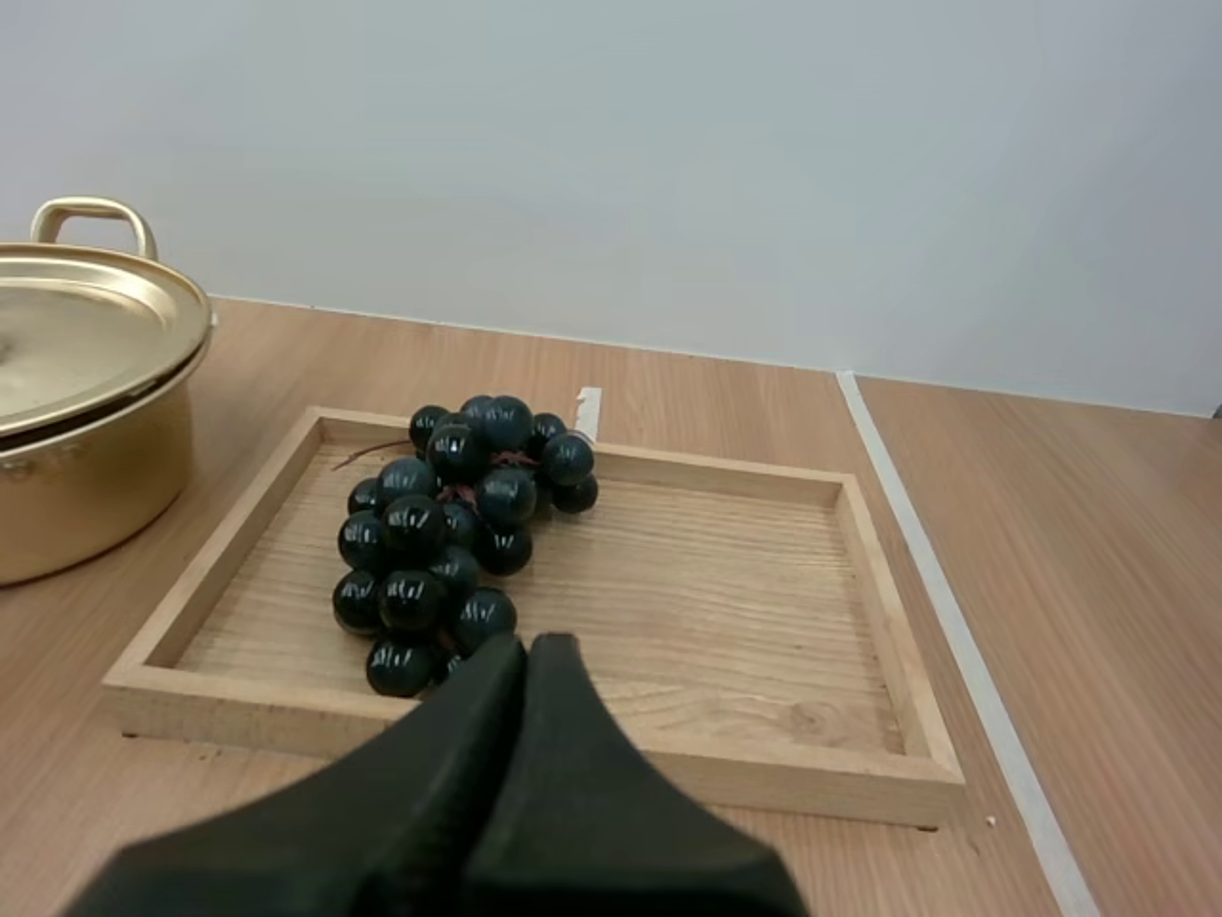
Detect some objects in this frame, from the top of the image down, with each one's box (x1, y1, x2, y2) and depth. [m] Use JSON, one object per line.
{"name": "gold metal pot", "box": [0, 199, 212, 585], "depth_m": 0.277}
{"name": "dark grape bunch", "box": [332, 395, 598, 697], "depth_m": 0.235}
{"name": "wooden tray", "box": [105, 409, 962, 827], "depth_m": 0.287}

